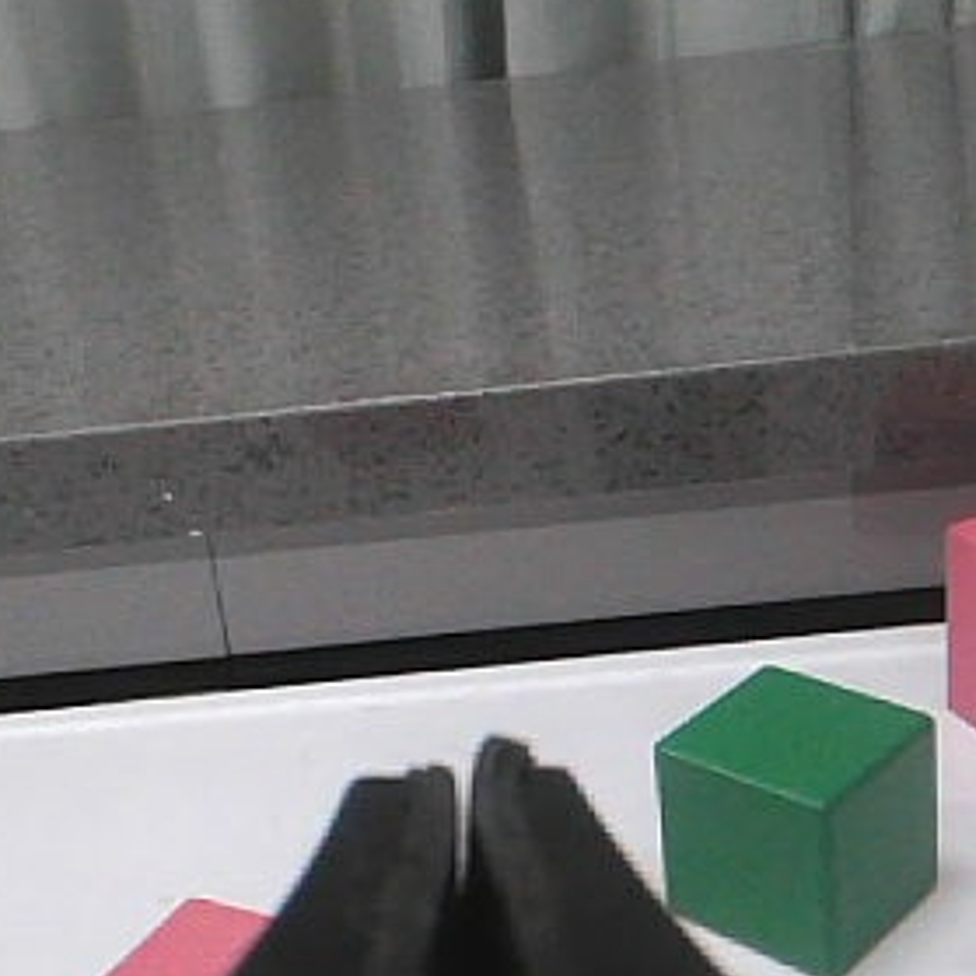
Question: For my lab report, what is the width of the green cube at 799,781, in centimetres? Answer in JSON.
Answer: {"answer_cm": 6.6}

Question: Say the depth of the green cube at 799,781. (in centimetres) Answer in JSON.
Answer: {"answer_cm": 39.4}

